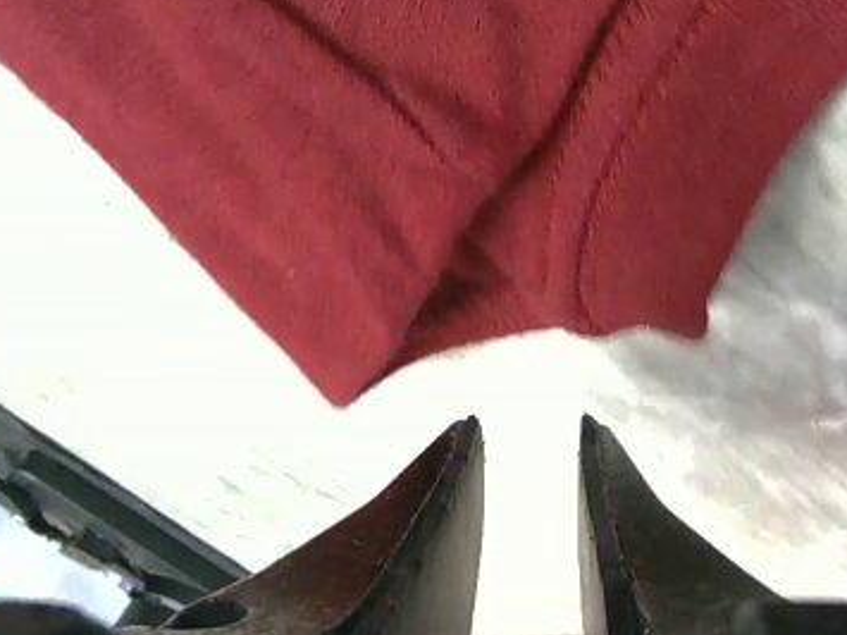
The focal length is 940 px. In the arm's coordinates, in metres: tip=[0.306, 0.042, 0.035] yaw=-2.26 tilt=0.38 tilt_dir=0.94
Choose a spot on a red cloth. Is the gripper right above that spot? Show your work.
Red cloth: pixel (454, 44)
Where the gripper would land: (581, 332)
Gap right in the picture ≈ -0.012 m
Gap up in the picture ≈ 0.062 m
Picture right, in the arm's axes = (cos(yaw), sin(yaw)) = (cos(-2.26), sin(-2.26)) = (-0.636, -0.772)
Picture up, in the arm's axes = (-sin(yaw), cos(yaw)) = (0.772, -0.636)
Move = gap right · picture right + gap up · picture up = -0.012 · (-0.636, -0.772) + 0.062 · (0.772, -0.636) = (0.055, -0.030) m
Goal = tip + move = (0.306, 0.042) + (0.055, -0.030) = (0.361, 0.012) m
Distance to move = √(0.055² + (-0.030)²) = 0.063 m
Lined up (within 0.02 m)? 0.063 ≥ 0.02, so no
